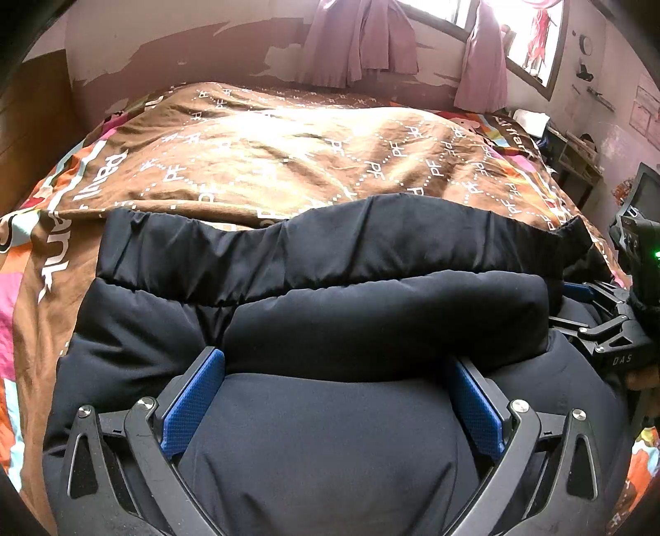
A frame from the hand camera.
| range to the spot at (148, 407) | 61 millimeters |
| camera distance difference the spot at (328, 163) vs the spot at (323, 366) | 193 millimeters |
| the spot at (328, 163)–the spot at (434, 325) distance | 265 millimeters |
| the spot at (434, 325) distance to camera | 101 millimeters |
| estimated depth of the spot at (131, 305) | 107 millimeters |
